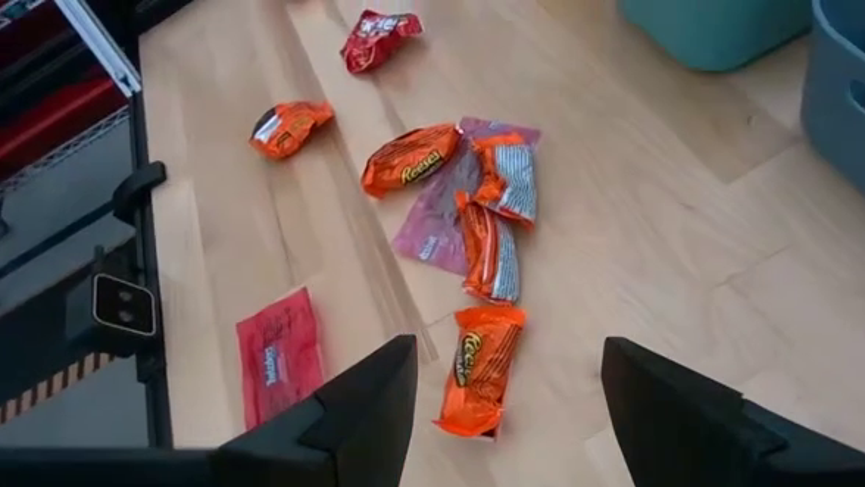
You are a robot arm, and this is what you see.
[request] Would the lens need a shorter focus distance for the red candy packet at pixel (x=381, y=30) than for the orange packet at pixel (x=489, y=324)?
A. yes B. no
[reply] B
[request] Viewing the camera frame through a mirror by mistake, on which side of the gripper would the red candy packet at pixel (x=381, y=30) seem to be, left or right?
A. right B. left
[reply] A
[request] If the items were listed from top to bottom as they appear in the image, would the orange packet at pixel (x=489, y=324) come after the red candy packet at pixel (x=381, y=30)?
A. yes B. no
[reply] A
